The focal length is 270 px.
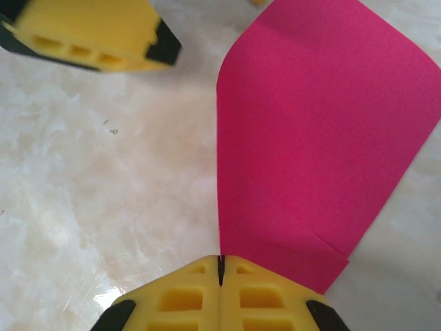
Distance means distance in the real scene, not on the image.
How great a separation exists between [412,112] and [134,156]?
0.474 ft

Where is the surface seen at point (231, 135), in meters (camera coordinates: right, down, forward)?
(0.006, -0.018, 0.146)

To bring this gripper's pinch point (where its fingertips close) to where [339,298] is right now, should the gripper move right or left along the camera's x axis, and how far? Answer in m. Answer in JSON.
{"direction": "right", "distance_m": 0.048}

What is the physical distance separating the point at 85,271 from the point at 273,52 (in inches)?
6.10

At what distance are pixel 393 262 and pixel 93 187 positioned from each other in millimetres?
152

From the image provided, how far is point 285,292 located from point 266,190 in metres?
0.07

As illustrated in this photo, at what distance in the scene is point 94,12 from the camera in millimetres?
107

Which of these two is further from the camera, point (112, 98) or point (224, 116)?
point (112, 98)

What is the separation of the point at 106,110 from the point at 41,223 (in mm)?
77

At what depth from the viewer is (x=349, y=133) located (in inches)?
5.10

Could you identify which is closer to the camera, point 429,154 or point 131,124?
point 429,154

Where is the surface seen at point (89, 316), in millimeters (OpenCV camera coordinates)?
(-63, 71, 129)

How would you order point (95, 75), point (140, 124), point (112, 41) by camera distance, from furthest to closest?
point (95, 75), point (140, 124), point (112, 41)

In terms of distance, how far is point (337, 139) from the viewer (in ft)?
0.43

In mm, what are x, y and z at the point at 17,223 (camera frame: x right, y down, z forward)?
(-119, 32, 156)

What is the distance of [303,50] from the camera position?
14.9cm

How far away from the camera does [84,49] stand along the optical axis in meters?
0.12

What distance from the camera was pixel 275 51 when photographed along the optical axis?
0.15m

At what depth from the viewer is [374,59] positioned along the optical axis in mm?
138

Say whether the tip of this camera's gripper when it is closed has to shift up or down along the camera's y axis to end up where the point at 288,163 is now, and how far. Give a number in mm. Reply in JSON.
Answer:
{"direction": "up", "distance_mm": 38}

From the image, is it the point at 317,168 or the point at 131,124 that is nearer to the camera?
the point at 317,168

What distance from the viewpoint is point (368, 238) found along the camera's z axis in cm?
11.6

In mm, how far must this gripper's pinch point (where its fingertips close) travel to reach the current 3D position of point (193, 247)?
39

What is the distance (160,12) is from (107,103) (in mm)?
79

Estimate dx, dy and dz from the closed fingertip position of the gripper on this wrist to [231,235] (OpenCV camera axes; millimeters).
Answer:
(4, -4, 35)

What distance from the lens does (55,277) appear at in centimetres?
13.9

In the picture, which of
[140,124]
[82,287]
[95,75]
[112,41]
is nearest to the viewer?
[112,41]
